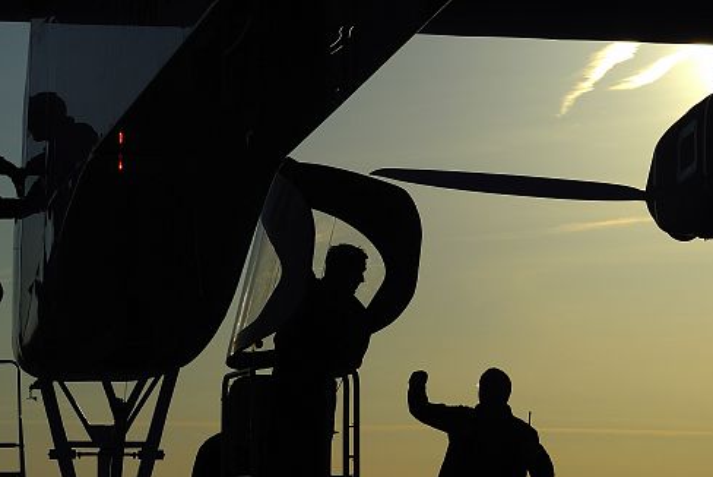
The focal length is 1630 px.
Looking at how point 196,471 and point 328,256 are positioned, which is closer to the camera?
point 328,256

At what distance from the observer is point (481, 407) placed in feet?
34.4

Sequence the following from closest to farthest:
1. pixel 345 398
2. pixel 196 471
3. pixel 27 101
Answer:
pixel 345 398, pixel 196 471, pixel 27 101

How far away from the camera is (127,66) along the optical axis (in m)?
10.0

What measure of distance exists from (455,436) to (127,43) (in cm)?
325

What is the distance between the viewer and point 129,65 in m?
9.98

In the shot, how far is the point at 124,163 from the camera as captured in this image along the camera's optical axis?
10.3 m

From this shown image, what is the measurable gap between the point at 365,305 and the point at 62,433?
6539 millimetres

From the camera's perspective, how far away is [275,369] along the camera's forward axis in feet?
28.2

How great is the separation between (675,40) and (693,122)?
188 cm

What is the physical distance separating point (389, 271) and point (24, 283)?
23.7ft

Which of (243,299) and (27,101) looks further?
(27,101)

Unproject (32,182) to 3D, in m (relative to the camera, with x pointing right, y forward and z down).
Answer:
(-2.69, 13.59, -0.47)

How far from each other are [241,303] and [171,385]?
173 inches

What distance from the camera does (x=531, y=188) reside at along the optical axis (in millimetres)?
17062

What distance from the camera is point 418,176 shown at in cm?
1632

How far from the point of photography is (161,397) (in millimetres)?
14151

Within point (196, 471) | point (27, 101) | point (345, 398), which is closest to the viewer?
point (345, 398)

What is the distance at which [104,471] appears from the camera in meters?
14.4

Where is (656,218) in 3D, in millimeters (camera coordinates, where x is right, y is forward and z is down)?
(2907, 15692, -190)

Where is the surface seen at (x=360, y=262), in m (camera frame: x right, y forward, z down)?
(0.02, 8.77, 0.13)

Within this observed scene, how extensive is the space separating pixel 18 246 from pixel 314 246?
786cm
